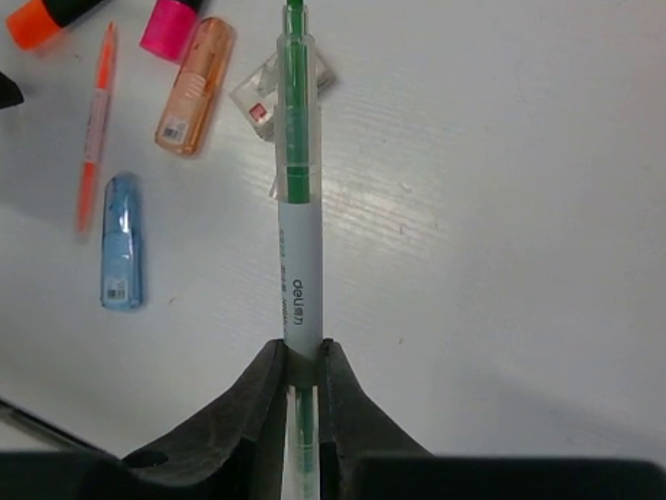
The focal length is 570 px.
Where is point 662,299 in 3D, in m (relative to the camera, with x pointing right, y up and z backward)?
(0.164, -0.025, -0.283)

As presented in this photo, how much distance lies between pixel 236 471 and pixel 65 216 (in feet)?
1.172

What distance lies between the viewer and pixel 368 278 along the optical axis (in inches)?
12.69

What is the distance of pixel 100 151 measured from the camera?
37.3 cm

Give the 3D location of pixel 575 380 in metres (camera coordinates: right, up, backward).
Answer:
(0.125, -0.067, -0.290)

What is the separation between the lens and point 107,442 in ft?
1.182

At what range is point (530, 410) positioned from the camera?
0.295m

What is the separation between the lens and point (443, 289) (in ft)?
1.020

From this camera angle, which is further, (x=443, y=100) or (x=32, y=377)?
(x=32, y=377)

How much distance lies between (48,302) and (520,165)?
12.25 inches

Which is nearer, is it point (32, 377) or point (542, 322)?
point (542, 322)

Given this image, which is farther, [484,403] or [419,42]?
[419,42]

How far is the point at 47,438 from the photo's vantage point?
369 millimetres

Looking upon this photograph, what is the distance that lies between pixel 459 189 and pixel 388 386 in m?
0.115

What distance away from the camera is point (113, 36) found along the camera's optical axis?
1.231 feet

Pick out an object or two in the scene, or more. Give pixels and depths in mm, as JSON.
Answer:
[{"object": "thin green-and-white pen", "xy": [298, 155], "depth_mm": 124}]

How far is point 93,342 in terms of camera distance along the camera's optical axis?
36.7 cm

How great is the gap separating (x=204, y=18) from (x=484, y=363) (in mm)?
266
